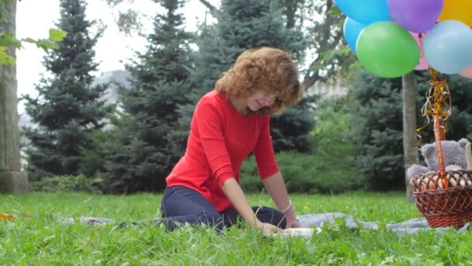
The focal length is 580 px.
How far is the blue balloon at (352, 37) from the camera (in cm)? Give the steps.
Opposite edges: (365, 24), (354, 52)
True size ≈ 21.1 cm
Size in pixels = √((365 − 354)² + (52 − 24)²) = 30 px
Distance from the camera = focal length × true size / size in pixels = 580 × 21.1 / 30 = 407.9 cm
